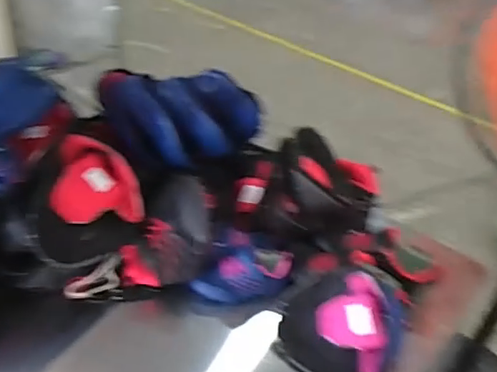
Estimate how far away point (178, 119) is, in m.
0.869
